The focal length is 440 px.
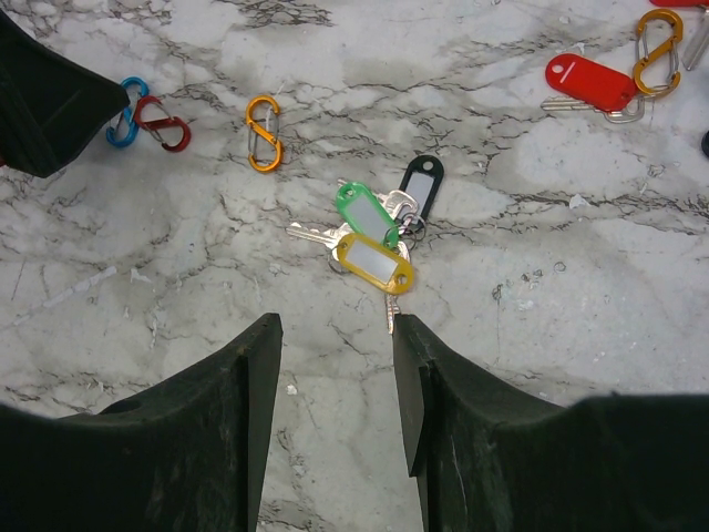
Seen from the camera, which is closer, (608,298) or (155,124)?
(608,298)

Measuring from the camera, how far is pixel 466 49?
0.856 ft

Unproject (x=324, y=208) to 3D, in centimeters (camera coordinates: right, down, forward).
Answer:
(-2.0, -3.6, 26.8)

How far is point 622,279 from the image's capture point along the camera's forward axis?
228mm

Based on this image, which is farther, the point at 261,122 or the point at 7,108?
the point at 261,122

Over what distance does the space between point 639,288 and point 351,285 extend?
154mm

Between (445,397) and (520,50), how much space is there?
24.4cm

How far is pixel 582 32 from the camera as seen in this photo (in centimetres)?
24.8

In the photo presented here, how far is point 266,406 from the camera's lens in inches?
4.66

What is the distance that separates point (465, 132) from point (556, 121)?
0.165ft

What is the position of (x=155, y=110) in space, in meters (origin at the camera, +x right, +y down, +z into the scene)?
(-0.140, -0.110, 0.302)

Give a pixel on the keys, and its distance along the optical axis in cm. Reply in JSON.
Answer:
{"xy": [376, 235], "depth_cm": 25.4}

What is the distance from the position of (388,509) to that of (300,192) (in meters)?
0.191

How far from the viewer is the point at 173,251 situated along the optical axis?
28.7 centimetres

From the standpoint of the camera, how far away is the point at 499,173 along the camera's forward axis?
248mm

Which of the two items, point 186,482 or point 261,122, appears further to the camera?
point 261,122

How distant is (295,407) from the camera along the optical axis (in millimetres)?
257

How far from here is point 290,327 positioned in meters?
0.263
